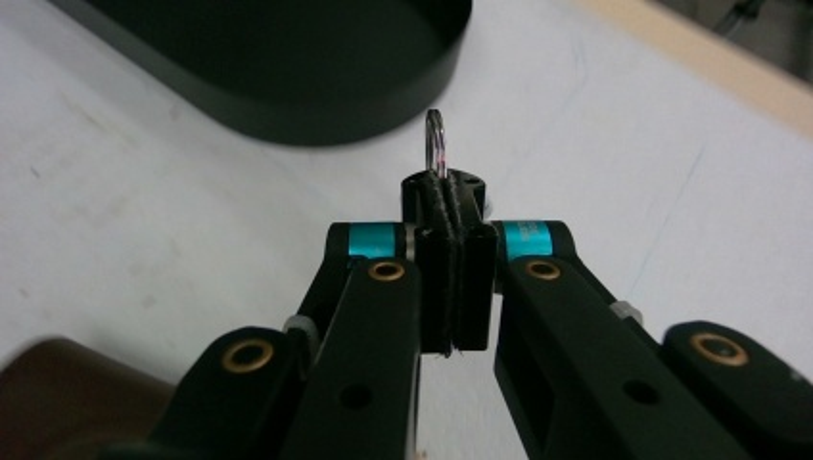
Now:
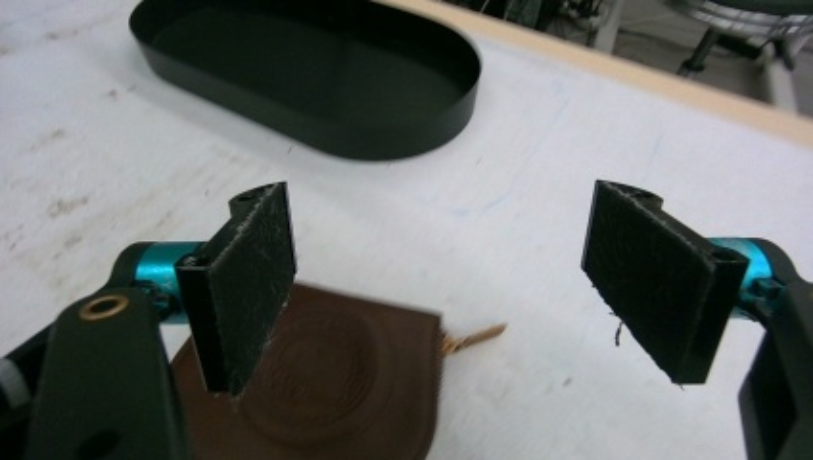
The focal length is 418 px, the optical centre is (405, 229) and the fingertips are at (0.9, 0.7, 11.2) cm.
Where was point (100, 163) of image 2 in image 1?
out of view
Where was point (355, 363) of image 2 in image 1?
out of view
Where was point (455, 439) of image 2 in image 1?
out of view
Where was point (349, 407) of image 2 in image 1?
out of view
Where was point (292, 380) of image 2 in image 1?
out of view
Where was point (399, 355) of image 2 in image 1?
out of view
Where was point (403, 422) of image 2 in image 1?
out of view
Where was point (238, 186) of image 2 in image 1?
[87, 169]
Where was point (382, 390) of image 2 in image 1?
out of view
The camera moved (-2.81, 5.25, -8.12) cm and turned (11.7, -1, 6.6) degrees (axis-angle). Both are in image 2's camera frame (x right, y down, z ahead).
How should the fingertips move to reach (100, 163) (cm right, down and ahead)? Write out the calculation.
Same point in image 1: out of view, so can't triangulate
Depth ≈ 26.9 cm
Right of the camera ≈ -19.8 cm
Down from the camera ≈ -4.3 cm
Offset = (right, down, depth) - fingertips = (-19.8, -4.3, 26.9) - (0.9, 0.7, 11.2) = (-20.7, -5.0, 15.7) cm
Between the fingers? no
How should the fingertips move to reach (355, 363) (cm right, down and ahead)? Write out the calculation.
Same point in image 1: out of view, so can't triangulate
Depth ≈ 17.0 cm
Right of the camera = (x - centre x) · depth / focal length = (355 - 405) · 17.0 / 418 = -2.0 cm
Down from the camera = (y - centre y) · depth / focal length = (363 - 229) · 17.0 / 418 = 5.4 cm
Offset = (right, down, depth) - fingertips = (-2.0, 5.4, 17.0) - (0.9, 0.7, 11.2) = (-2.9, 4.7, 5.8) cm
Between the fingers? no
